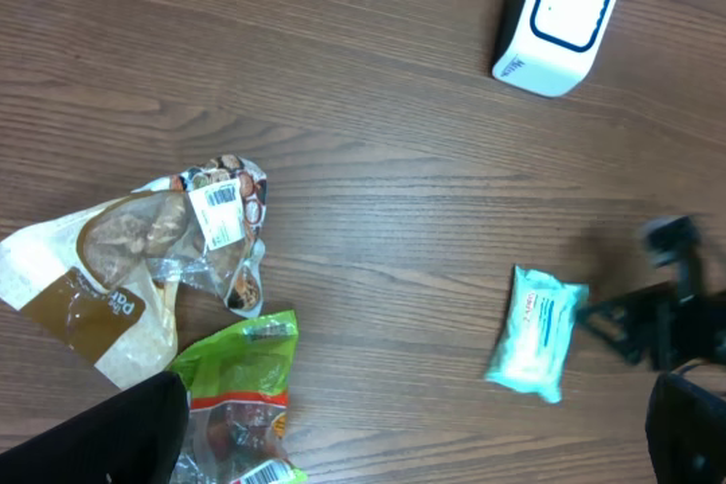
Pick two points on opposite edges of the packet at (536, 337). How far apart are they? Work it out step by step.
True span ~ 12.9 cm
Edge pixels: (522, 392), (553, 277)
Span in the image = sqrt((553 - 522)**2 + (392 - 277)**2) = 119 px
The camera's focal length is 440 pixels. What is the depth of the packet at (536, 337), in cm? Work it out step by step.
Distance = focal length * true span / span in the image = 440 * 12.9 / 119 = 47.7 cm
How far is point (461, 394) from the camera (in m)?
0.458
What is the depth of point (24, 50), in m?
0.365
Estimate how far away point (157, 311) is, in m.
0.345
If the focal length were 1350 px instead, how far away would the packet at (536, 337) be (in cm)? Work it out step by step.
Distance = focal length * true span / span in the image = 1350 * 12.9 / 119 = 146.3 cm
